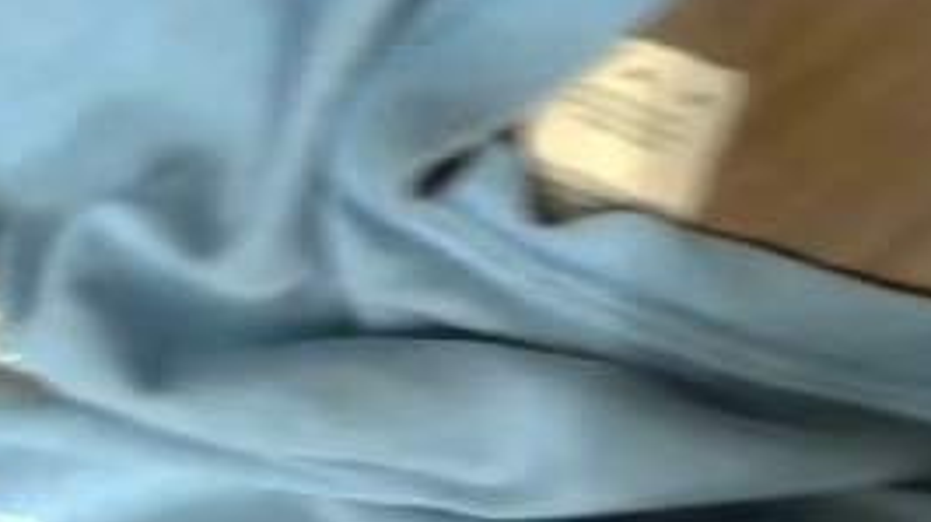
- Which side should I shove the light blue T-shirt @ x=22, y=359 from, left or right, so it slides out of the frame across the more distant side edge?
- Left
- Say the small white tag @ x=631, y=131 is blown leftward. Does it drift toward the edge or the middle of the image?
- The middle
